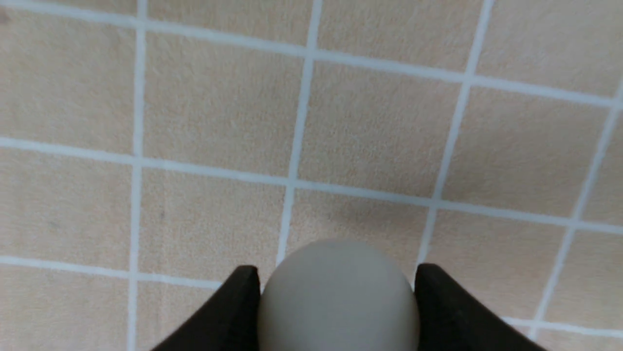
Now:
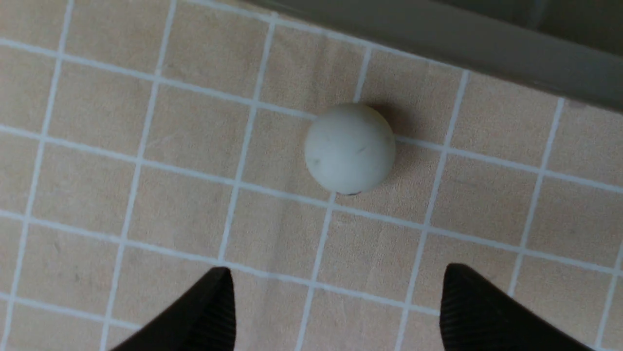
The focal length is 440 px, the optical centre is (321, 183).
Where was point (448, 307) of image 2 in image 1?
on the gripper
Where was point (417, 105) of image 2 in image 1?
out of view
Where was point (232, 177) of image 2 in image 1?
out of view
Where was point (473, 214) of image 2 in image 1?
out of view
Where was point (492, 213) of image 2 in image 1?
out of view
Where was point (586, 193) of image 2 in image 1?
[54, 168]
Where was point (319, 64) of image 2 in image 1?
out of view
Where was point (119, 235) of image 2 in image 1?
out of view
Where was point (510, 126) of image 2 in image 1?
out of view
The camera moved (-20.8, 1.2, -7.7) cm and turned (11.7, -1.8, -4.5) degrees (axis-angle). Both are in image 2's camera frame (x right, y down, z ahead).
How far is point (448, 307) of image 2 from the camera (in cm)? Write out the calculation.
In image 1: it moves with the camera, so can't triangulate
Estimated depth ≈ 11.0 cm
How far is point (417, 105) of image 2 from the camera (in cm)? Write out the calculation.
In image 1: out of view, so can't triangulate
Estimated depth ≈ 21.4 cm
